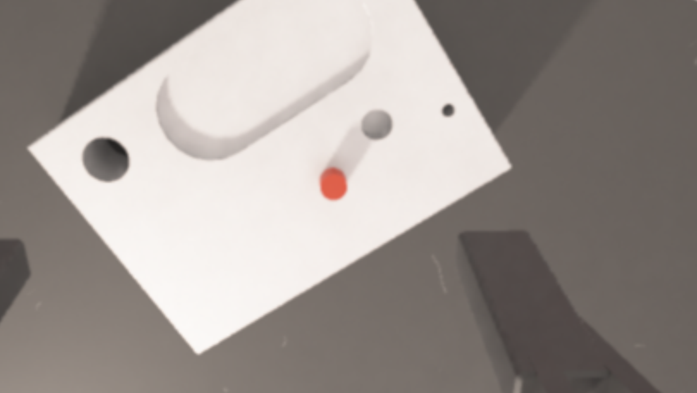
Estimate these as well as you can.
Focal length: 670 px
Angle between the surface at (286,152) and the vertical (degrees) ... 90°
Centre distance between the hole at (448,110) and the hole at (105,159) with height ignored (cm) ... 10.7 centimetres
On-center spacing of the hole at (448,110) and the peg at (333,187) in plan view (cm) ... 4.2 centimetres
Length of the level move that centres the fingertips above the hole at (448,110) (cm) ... 5.5 centimetres
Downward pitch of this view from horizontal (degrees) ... 69°
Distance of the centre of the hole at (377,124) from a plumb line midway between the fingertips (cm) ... 3.4 centimetres
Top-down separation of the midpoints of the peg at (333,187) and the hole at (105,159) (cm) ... 7.1 centimetres
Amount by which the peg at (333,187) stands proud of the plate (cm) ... 0.7 centimetres
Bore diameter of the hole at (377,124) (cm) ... 1.0 centimetres
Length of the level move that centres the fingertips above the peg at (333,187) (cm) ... 3.3 centimetres
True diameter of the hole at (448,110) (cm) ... 0.4 centimetres
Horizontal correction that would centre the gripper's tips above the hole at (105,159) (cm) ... 5.4 centimetres
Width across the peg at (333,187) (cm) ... 0.9 centimetres
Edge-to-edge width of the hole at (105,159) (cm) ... 1.5 centimetres
